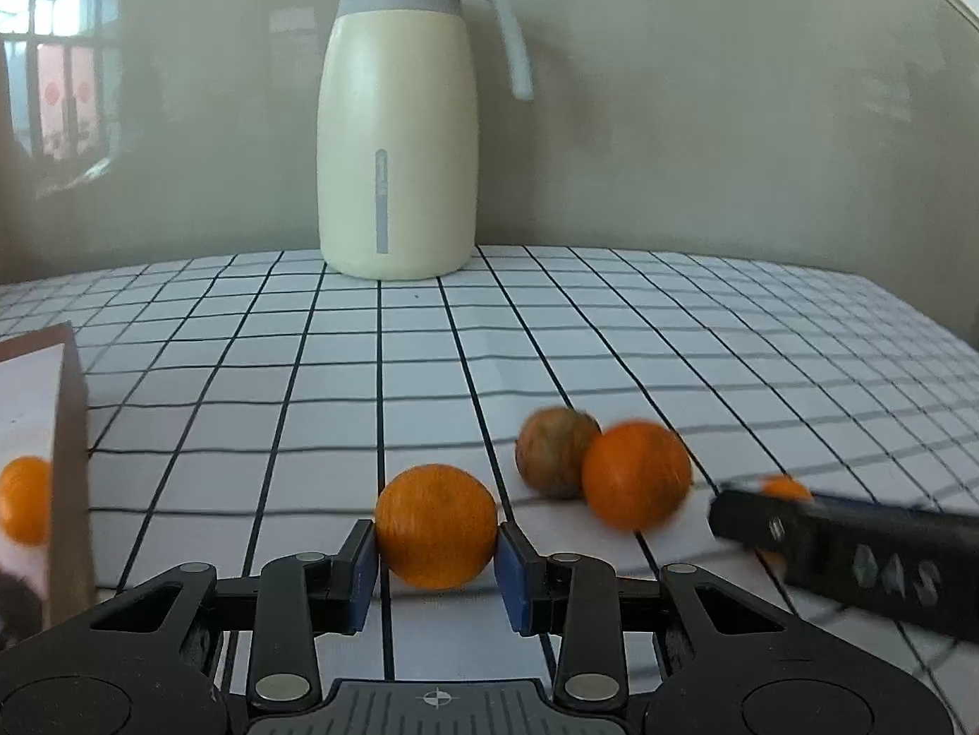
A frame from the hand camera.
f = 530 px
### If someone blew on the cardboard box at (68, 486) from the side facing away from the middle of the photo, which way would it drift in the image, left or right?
Right

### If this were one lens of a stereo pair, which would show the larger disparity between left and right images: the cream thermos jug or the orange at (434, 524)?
The orange

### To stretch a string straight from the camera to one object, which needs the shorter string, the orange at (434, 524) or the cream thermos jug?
The orange

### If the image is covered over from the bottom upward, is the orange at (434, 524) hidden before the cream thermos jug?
Yes

